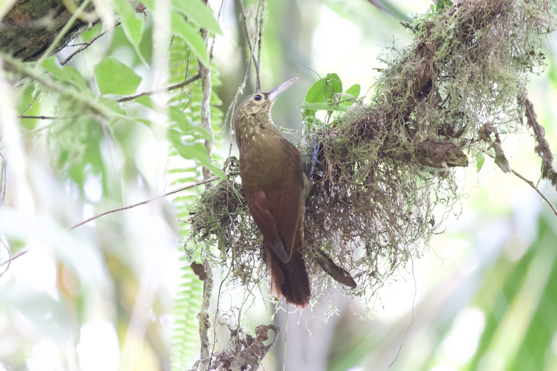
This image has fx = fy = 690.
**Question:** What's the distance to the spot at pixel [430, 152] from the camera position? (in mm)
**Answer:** 569 mm

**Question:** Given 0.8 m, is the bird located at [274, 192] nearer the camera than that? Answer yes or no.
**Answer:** Yes

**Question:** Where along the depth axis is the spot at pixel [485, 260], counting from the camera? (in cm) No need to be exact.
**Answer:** 70 cm

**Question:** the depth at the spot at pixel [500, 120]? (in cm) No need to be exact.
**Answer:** 59 cm

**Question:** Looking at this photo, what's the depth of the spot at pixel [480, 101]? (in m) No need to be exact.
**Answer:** 0.58 m

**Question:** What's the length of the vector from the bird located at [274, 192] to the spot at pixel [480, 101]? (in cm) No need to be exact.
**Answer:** 19 cm

